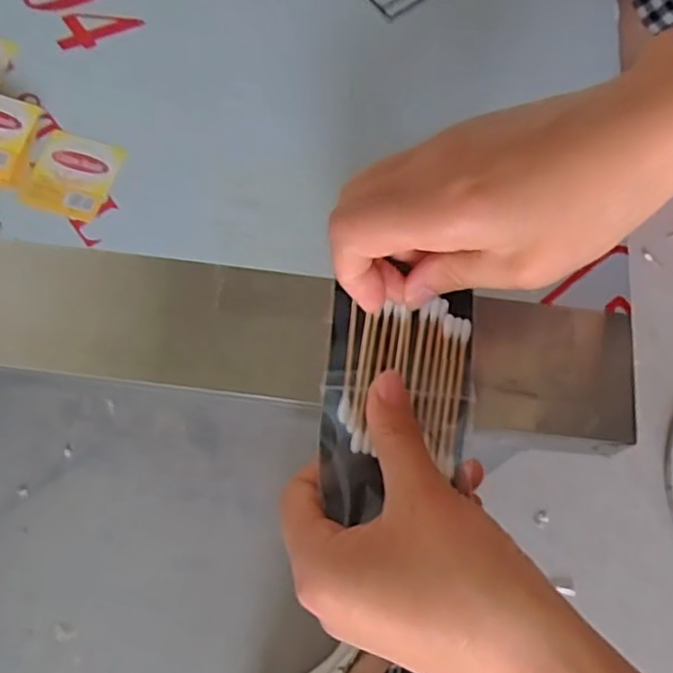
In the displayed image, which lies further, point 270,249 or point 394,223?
point 270,249

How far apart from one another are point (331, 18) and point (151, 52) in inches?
3.89

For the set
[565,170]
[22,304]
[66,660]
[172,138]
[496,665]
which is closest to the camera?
[496,665]

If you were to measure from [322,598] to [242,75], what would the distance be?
0.26 metres

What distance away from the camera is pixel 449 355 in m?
0.28

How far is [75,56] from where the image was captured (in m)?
0.34

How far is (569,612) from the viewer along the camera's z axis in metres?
0.20

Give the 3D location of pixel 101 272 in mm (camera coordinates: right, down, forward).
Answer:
(-107, -29, 297)

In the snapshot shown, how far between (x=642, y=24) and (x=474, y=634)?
1.408ft

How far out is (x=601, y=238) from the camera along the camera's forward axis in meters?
0.23

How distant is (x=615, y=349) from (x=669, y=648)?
20.07 inches

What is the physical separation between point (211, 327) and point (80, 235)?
7.8 centimetres

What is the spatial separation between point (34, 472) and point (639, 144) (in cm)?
68.4

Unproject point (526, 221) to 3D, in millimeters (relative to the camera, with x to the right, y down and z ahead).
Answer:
(65, -39, 222)

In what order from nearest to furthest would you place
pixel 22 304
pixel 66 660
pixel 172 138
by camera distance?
pixel 22 304 → pixel 172 138 → pixel 66 660

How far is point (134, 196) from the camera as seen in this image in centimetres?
31.1

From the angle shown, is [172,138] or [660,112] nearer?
[660,112]

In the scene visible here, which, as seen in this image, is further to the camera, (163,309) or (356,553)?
(163,309)

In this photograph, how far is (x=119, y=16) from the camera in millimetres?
352

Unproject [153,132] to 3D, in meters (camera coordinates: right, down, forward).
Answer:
(-0.092, -0.103, 0.329)

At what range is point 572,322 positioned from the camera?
0.29 m

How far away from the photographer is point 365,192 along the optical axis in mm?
242

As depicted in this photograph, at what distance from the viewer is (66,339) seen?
28.6 cm
